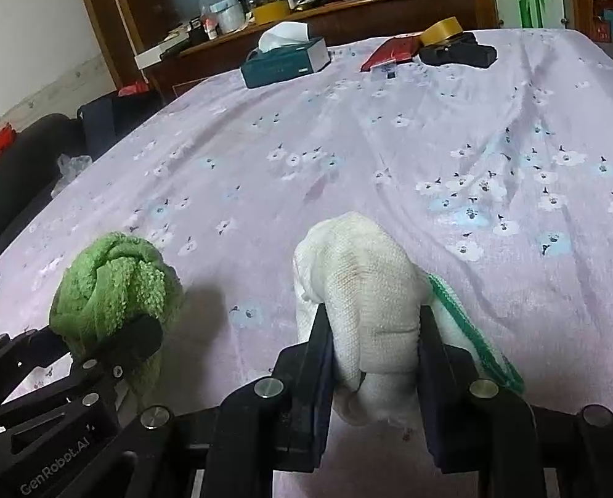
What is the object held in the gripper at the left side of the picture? It is a bunched-up, fuzzy green cloth.
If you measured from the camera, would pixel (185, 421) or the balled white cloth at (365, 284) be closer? pixel (185, 421)
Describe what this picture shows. Black robot grippers hold a white cloth and a green fuzzy cloth over a surface covered with a pale lavender floral sheet, with a few small items at the far end.
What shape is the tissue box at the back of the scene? A rectangular box
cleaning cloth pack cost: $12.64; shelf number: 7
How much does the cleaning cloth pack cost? $12.64
